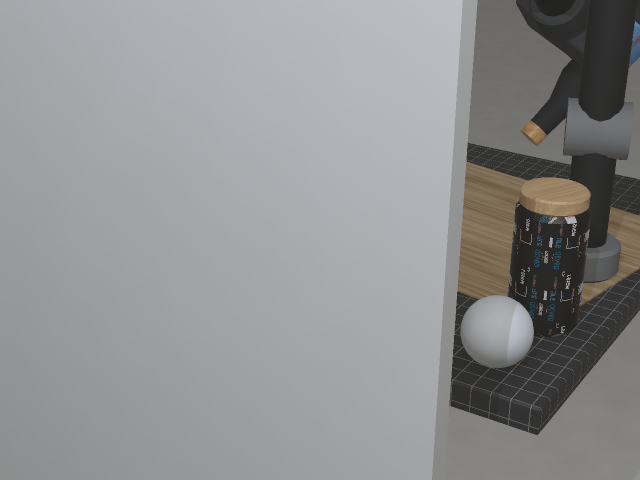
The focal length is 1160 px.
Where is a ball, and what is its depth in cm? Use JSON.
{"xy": [497, 331], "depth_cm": 103.2}
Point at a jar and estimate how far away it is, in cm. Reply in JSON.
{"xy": [550, 252], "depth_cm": 107.7}
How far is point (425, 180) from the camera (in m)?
0.710
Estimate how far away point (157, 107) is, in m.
0.809
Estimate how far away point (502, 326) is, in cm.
103.2
